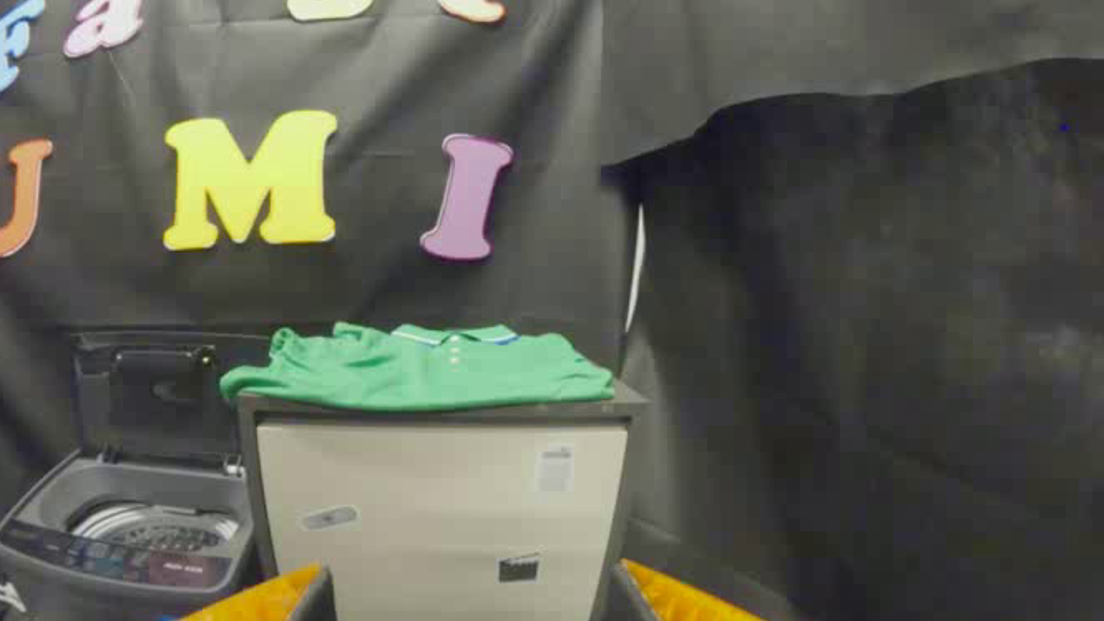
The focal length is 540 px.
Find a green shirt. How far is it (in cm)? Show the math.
Pixel: (412, 369)
Endpoints: (266, 365), (610, 372)
Span in pixels = √((610 - 266)² + (372 - 365)²) = 344 px
Actual span ≈ 36.6 cm
Distance from the camera = focal length · actual span / span in pixels = 540 · 36.6 / 344 = 57.5 cm
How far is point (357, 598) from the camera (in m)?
0.527
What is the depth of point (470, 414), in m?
0.486
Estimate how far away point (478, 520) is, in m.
0.522
